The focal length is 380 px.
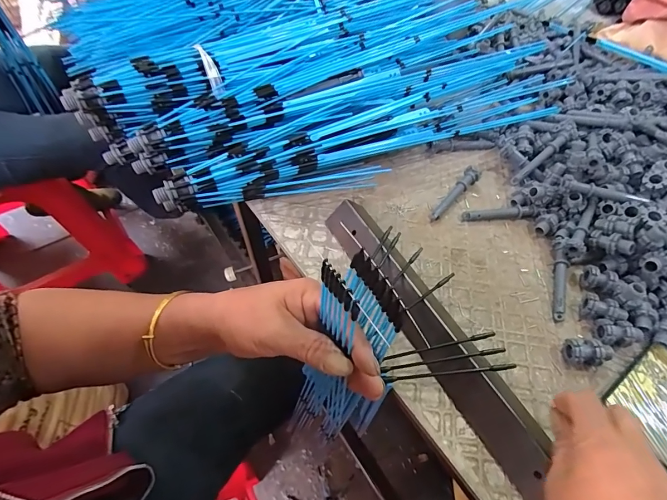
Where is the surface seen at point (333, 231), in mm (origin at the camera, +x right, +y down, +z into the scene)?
(2, -20, 405)

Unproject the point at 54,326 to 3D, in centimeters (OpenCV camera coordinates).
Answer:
(-21.5, 6.0, 31.2)

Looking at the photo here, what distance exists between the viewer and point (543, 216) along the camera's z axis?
1.314 ft

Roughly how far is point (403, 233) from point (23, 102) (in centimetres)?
107.2

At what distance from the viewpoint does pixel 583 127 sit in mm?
467

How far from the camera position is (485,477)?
274 mm

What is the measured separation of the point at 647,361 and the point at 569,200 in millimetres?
177

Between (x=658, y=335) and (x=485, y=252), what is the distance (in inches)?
6.74

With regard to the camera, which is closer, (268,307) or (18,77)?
(268,307)

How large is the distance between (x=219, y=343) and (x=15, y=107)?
1.04m

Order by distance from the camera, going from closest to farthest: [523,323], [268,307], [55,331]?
[268,307], [55,331], [523,323]

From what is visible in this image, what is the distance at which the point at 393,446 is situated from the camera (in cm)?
98.0

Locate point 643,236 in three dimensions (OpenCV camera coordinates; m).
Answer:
(0.311, -0.014, 0.350)

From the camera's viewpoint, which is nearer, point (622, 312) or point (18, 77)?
point (622, 312)

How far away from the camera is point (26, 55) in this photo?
987 millimetres

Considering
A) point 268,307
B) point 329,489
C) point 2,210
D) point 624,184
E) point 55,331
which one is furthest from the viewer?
point 2,210

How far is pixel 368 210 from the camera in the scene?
1.402 feet

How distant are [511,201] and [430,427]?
27.3 cm

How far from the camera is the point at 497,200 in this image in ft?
1.43

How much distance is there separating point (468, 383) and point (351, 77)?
1.165 feet

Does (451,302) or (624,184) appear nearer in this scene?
(451,302)

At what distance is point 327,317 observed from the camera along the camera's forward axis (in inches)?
10.27

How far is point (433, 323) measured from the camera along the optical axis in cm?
33.0
